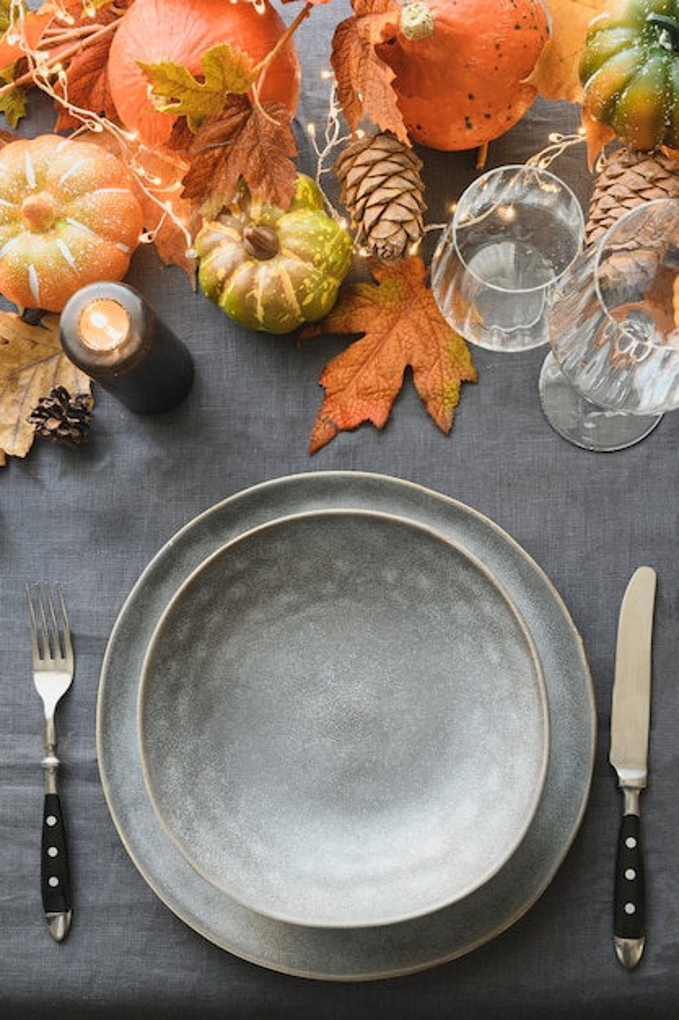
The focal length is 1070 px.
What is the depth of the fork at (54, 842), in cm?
86.9
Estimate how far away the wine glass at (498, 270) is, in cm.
86.0
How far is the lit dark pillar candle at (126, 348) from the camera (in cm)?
81.4
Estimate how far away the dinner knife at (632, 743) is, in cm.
82.1
